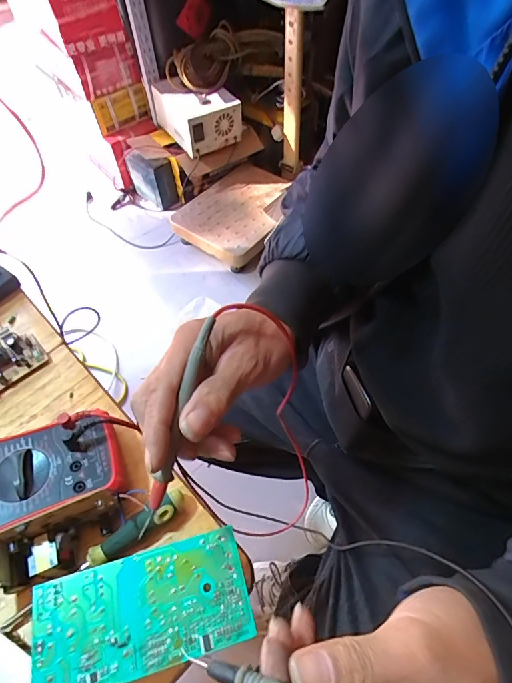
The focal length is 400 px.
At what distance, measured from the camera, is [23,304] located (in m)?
0.49

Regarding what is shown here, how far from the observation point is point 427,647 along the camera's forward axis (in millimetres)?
190

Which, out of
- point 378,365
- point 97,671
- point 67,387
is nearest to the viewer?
point 97,671

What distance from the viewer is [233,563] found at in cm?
29.3

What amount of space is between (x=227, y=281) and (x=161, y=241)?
0.30 metres

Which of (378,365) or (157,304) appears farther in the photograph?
(157,304)

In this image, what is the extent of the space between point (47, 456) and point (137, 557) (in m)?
0.12

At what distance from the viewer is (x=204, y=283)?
129.2 centimetres

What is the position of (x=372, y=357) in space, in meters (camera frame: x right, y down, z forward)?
(0.110, 0.015, 0.378)

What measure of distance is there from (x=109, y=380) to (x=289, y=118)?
0.99 metres

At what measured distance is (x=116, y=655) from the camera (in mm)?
265

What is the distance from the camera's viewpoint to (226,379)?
259 millimetres

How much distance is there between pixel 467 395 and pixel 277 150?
1.34 m

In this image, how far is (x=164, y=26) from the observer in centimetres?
138.7

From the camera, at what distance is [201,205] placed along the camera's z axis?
134.2 centimetres

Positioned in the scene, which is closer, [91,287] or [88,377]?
[88,377]

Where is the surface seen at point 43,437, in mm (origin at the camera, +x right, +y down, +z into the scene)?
(-189, 85, 353)

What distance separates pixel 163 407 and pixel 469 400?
0.717 feet

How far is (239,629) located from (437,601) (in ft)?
0.45

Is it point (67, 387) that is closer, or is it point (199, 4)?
point (67, 387)

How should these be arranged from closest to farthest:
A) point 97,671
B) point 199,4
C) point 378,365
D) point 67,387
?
1. point 97,671
2. point 378,365
3. point 67,387
4. point 199,4

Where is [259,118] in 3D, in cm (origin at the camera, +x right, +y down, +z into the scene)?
(1.3, -79.4, 141.9)

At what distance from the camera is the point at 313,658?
0.616 ft
